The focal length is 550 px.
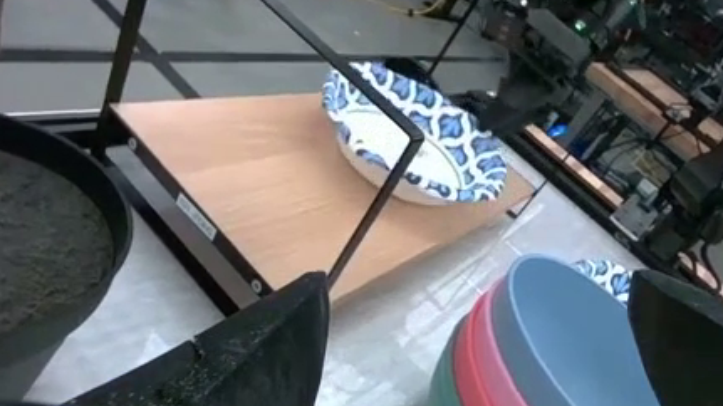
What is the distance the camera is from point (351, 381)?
34.1 cm

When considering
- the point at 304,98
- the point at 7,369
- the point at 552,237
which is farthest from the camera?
the point at 552,237

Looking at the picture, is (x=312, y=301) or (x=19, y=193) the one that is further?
(x=19, y=193)

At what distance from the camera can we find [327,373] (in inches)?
13.31

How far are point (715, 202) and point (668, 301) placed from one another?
27.66 inches

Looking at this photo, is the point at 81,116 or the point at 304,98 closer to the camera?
the point at 81,116

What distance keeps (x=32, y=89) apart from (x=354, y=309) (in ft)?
4.016

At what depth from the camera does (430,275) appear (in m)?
0.453

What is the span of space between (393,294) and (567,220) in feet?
1.152

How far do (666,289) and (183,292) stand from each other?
11.35 inches

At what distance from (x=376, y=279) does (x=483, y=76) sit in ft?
8.594

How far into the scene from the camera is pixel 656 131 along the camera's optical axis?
1.516 metres

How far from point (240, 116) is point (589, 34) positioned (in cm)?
29.7

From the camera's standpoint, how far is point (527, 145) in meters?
0.762

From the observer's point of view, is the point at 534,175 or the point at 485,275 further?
the point at 534,175

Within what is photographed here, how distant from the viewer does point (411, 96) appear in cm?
50.3

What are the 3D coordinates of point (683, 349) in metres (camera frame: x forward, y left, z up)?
(0.082, -0.052, -0.024)

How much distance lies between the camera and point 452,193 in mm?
432

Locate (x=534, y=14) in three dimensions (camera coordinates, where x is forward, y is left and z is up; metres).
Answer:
(0.463, -0.153, 0.167)

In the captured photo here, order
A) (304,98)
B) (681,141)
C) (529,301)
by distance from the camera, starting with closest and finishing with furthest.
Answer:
(529,301), (304,98), (681,141)

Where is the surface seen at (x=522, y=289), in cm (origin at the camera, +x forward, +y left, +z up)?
(31.6, -9.7, -5.2)

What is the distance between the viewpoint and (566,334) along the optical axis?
0.333m

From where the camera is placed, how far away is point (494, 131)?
1.617 ft
